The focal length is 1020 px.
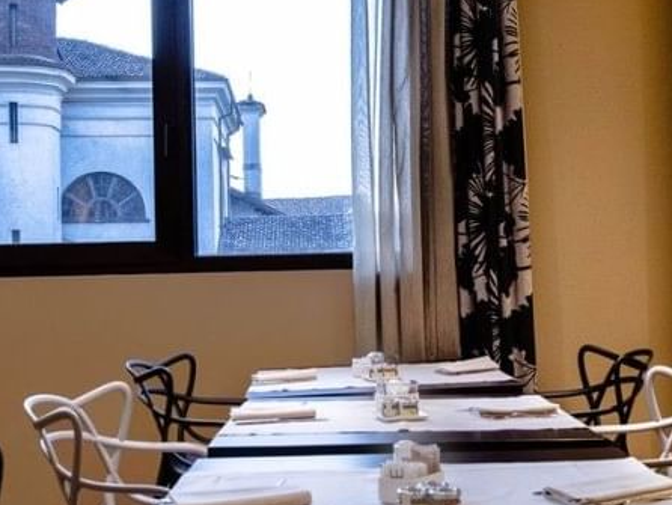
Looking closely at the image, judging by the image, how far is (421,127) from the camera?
3920 mm

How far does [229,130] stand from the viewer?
4219mm

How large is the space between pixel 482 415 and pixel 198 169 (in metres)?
2.08

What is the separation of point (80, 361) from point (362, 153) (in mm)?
1367

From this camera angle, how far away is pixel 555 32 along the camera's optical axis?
4.08 m

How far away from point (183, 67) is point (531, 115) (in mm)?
1410

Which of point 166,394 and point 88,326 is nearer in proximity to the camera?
point 166,394

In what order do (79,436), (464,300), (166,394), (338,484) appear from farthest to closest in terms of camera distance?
(464,300) → (166,394) → (79,436) → (338,484)

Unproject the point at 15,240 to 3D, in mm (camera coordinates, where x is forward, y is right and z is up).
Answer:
(4125, -1269, 48)

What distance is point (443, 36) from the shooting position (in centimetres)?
392

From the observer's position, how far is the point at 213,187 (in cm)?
419

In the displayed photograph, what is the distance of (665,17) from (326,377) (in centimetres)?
208

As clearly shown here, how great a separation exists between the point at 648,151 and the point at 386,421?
85.7 inches

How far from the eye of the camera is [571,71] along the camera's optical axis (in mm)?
4076

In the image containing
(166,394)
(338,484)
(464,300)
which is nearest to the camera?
(338,484)

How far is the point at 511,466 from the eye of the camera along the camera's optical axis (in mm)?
1824

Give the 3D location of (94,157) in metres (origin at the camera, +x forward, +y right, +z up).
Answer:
(4.15, -0.97, 0.38)

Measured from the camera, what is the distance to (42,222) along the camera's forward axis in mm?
4140

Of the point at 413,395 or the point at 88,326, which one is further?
the point at 88,326

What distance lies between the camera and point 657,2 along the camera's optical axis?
13.3 feet

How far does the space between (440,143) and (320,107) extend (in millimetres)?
592

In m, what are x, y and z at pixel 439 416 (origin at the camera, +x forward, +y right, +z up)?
(2.48, 0.25, -0.40)

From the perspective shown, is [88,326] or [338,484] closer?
[338,484]
